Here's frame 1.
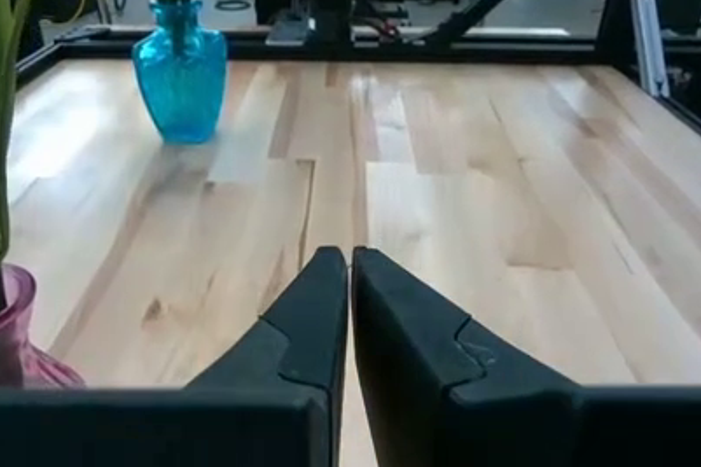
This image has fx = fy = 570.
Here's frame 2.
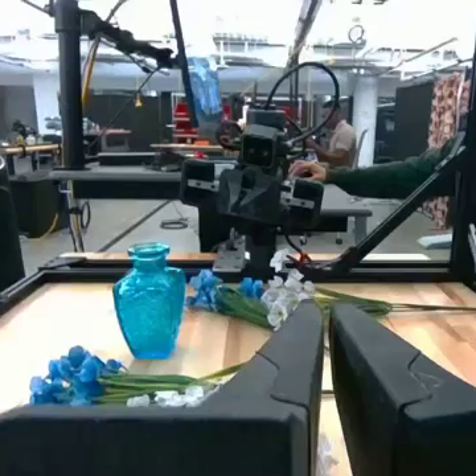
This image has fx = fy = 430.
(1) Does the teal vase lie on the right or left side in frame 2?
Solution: Left
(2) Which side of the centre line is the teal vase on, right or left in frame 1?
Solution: Left
